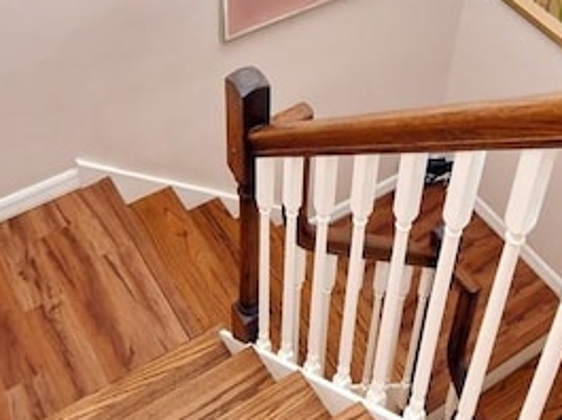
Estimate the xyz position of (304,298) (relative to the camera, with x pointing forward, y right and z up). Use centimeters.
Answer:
(386, 10, -36)

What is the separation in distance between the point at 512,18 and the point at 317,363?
2258 millimetres

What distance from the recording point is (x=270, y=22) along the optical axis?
3.47 metres

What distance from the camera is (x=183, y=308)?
10.2ft

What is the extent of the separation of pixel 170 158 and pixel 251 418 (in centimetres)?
168

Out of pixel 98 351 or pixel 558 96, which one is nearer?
pixel 558 96

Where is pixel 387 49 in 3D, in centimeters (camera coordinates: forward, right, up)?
(404, 48, 73)

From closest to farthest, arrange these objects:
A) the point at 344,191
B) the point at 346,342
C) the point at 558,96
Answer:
the point at 558,96
the point at 346,342
the point at 344,191

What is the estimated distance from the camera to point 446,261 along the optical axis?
4.80 ft

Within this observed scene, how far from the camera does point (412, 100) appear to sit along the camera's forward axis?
437 centimetres

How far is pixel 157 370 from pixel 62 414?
29 cm

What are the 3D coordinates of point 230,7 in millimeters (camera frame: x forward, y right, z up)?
(3297, -188, 750)

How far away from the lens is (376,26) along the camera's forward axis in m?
3.89

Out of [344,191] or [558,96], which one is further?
[344,191]

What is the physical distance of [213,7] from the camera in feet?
10.7

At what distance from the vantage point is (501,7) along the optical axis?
12.8 ft

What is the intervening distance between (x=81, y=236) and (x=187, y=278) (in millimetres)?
413

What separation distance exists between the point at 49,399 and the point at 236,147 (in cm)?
132

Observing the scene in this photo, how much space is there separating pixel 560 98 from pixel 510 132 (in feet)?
0.36

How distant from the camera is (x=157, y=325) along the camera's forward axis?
3055 mm

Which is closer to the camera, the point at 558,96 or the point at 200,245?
the point at 558,96

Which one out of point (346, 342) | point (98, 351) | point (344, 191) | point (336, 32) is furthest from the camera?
point (344, 191)

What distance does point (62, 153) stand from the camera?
331cm
